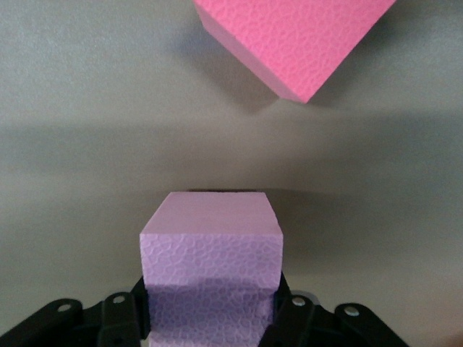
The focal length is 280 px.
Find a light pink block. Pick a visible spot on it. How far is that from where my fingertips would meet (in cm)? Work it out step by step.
Where the fingertips would meet: pixel (216, 282), depth ~ 16.4 cm
Light pink block: pixel (211, 246), depth ~ 11.4 cm
Ahead = object depth - fingertip depth = 11.4 - 16.4 = -5.0 cm
Right of the fingertips ~ 0.1 cm
Down from the fingertips ~ -3.4 cm
Total distance = sqrt(ahead**2 + right**2 + down**2) = sqrt((-5.0)**2 + 0.1**2 + (-3.4)**2) = 6.0 cm
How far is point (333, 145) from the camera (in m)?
0.179
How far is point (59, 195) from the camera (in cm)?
18.3
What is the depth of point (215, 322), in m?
0.122
